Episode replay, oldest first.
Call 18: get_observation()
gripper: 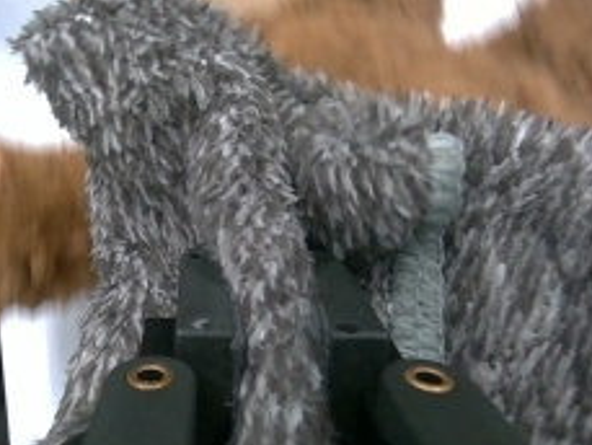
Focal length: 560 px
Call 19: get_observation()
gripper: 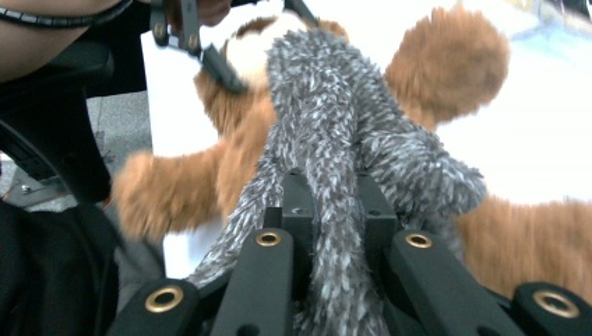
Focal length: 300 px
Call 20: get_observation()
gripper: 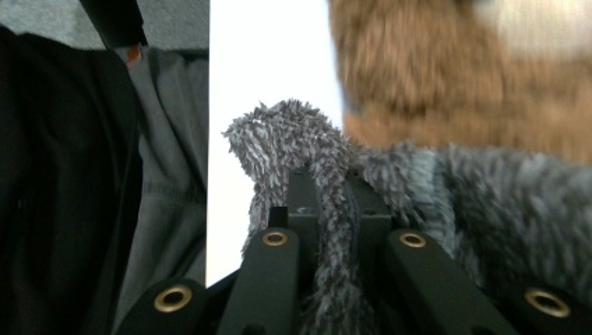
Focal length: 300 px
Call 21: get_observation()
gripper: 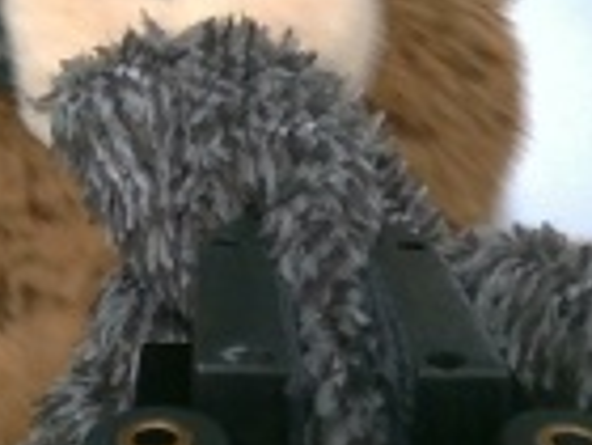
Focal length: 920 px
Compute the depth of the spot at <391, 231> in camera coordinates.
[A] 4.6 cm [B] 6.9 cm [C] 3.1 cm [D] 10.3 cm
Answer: [D]
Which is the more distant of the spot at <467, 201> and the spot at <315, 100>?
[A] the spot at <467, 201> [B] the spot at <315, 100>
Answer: [A]
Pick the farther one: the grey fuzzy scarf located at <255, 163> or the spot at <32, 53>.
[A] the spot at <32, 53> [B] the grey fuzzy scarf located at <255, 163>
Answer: [A]
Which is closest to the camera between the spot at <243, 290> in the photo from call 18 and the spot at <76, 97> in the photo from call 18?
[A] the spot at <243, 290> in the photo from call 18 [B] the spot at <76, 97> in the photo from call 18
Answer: [A]
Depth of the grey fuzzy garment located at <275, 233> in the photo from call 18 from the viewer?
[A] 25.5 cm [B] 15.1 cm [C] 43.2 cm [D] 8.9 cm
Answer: [D]
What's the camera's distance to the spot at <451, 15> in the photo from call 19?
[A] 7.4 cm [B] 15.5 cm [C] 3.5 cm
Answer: [B]
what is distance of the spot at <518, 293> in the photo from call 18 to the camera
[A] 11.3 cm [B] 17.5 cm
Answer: [A]
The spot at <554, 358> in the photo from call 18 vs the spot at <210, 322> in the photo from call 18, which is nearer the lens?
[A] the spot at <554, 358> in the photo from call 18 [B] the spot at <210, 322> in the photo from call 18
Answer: [B]
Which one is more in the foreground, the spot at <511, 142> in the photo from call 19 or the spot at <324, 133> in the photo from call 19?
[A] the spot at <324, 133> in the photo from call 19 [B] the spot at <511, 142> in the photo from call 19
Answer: [A]
